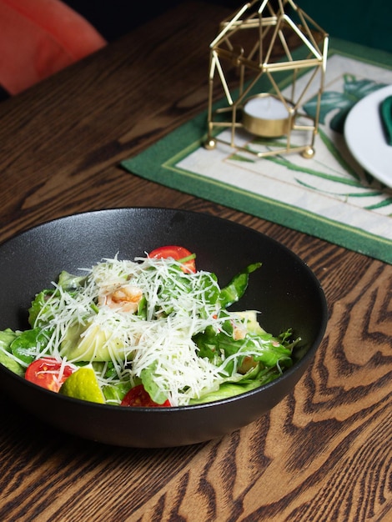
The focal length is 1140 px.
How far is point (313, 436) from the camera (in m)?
0.65
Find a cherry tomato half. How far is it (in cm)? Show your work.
Pixel: (141, 399)
Edge pixels: (125, 395), (169, 404)
Size in pixels = √((169 − 125)² + (404 − 395)²) = 45 px
Real size ≈ 2.4 cm
Depth = focal length × real size / size in pixels = 1140 × 2.4 / 45 = 60.8 cm
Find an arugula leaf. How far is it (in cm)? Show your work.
Pixel: (237, 286)
Edge pixels: (221, 306), (256, 263)
Size in pixels = √((256 − 221)² + (306 − 263)²) = 55 px
Real size ≈ 3.6 cm
Depth = focal length × real size / size in pixels = 1140 × 3.6 / 55 = 74.6 cm
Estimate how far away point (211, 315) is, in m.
0.65
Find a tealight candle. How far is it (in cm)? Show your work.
Pixel: (266, 116)
Edge pixels: (243, 107), (288, 124)
Size in pixels = √((288 − 243)² + (124 − 107)²) = 48 px
Real size ≈ 4.1 cm
Depth = focal length × real size / size in pixels = 1140 × 4.1 / 48 = 97.4 cm
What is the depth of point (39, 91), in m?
1.04
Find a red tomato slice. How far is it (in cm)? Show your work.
Pixel: (48, 373)
Edge pixels: (26, 372), (72, 372)
Size in pixels = 72 − 26 = 46 px
Real size ≈ 2.5 cm
Depth = focal length × real size / size in pixels = 1140 × 2.5 / 46 = 62.0 cm
